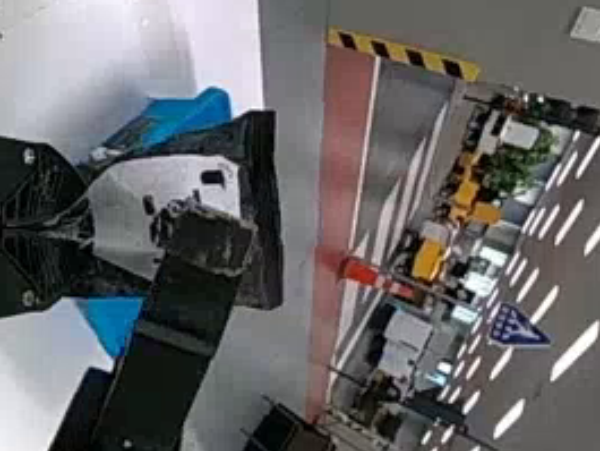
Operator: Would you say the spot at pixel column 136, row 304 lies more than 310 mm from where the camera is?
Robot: yes
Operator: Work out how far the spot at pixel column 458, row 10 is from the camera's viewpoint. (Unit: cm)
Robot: 229.8 cm, roughly.
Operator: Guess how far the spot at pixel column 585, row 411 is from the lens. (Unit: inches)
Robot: I'd estimate 193.9 in.
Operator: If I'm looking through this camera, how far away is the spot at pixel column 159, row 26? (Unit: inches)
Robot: The depth is 18.7 in.
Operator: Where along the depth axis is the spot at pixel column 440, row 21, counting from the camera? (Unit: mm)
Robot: Roughly 2364 mm from the viewpoint.
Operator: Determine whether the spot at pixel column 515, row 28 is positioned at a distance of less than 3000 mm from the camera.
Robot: yes
